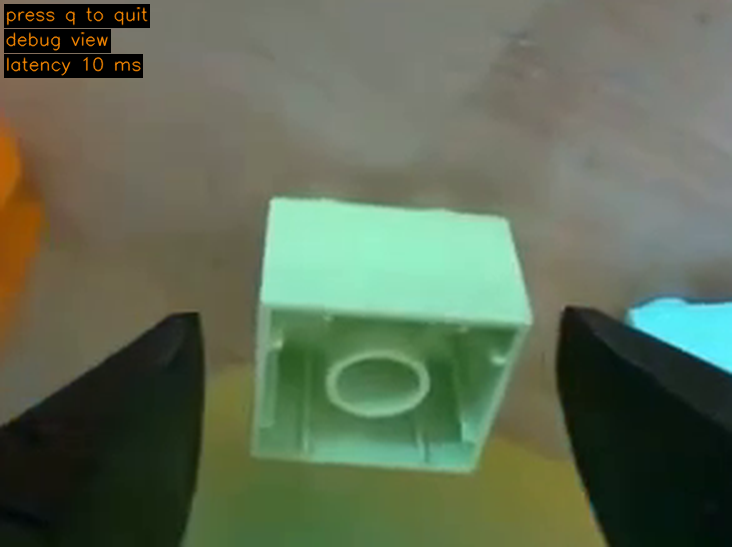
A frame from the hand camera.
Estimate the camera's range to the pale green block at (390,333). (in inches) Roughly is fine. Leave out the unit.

4

